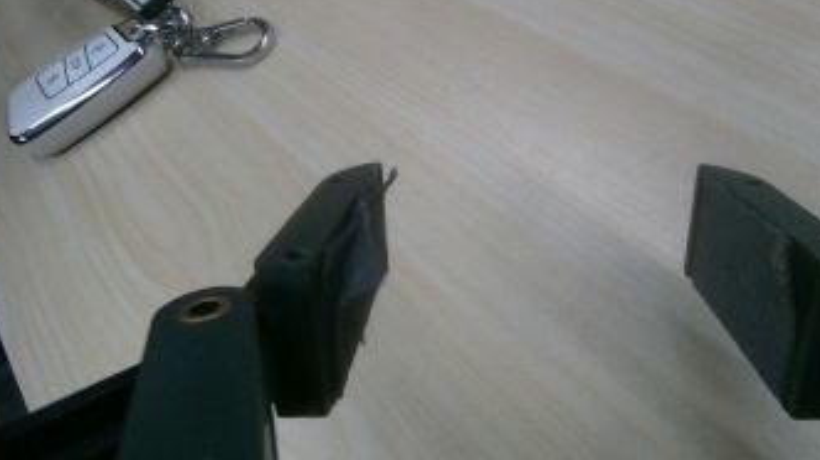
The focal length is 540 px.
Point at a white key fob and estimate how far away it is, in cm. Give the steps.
Pixel: (97, 77)
Opposite edges: (10, 138), (154, 42)
Size in the image = sqrt((154 - 10)**2 + (138 - 42)**2) = 173 px
Physical size ~ 6.7 cm
Depth = focal length * physical size / size in the image = 540 * 6.7 / 173 = 20.9 cm
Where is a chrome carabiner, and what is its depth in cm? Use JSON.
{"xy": [196, 50], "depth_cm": 21.9}
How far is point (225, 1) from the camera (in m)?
0.239
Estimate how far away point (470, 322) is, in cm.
13.9
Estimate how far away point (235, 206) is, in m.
0.181
